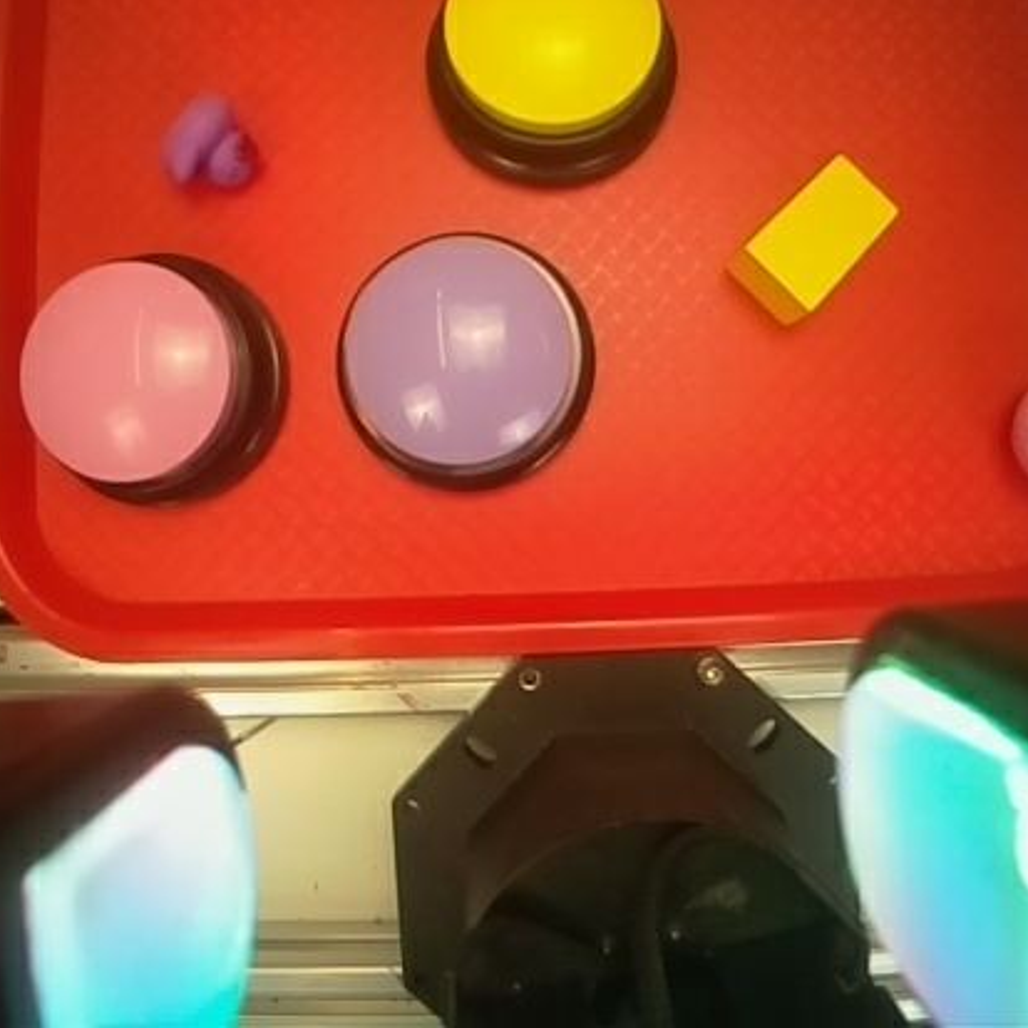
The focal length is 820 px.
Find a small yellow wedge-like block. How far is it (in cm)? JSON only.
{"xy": [815, 239], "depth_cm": 26.4}
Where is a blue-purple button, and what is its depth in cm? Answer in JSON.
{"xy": [468, 351], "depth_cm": 24.5}
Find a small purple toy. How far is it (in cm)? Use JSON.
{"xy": [212, 145], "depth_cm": 26.7}
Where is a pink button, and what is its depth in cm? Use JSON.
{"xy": [130, 371], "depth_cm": 23.9}
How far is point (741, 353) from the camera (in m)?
0.281
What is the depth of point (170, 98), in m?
0.282
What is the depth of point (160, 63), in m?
0.282
